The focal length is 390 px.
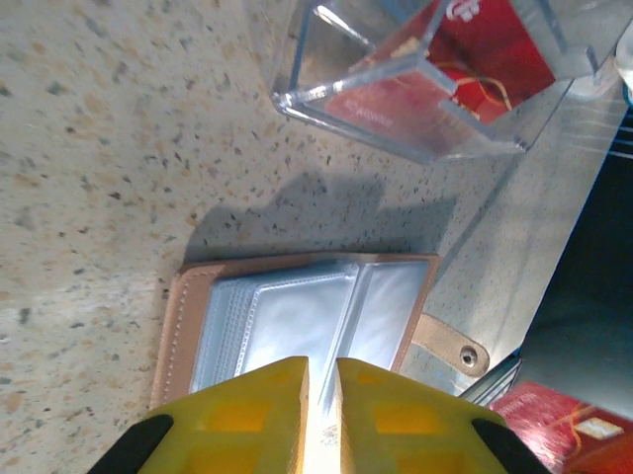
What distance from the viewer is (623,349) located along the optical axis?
578mm

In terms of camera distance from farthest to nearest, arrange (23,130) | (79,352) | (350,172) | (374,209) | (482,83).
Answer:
(374,209), (350,172), (482,83), (79,352), (23,130)

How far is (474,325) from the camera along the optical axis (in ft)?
1.227

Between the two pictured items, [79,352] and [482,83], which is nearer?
[79,352]

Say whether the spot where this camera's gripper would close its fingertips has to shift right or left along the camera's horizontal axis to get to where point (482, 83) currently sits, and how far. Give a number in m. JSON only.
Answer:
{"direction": "right", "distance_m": 0.057}

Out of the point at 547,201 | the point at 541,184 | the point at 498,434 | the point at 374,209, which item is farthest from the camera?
the point at 547,201

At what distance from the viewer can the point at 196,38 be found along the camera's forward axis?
96 millimetres

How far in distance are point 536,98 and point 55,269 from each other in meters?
0.178

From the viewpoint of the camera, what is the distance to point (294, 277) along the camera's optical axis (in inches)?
5.37

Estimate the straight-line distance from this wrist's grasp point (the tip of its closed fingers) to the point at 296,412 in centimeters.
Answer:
2.9

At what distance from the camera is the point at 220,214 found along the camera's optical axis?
0.396 ft

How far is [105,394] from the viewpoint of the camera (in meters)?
0.115

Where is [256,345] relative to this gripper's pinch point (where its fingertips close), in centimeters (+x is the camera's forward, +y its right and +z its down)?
(4.1, -2.2, 0.4)

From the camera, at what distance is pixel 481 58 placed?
0.121 m

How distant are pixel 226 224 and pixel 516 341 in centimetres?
57.7

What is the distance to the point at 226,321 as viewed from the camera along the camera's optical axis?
0.408 ft

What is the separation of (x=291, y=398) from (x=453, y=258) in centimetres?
22.8

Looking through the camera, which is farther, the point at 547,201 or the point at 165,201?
the point at 547,201

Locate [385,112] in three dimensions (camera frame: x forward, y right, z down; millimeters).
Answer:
(127, 23, -41)

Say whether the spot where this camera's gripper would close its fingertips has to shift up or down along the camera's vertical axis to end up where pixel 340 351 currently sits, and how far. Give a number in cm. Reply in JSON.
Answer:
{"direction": "down", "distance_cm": 1.9}

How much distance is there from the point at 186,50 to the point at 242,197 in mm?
46

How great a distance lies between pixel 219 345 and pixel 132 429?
0.067 m

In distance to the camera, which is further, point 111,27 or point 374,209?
point 374,209

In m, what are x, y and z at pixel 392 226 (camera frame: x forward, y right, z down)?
(0.197, 0.039, -0.005)

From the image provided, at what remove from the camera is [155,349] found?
12.2cm

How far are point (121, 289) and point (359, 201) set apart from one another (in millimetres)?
101

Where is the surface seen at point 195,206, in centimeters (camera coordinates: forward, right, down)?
(11.4, -3.6, -0.9)
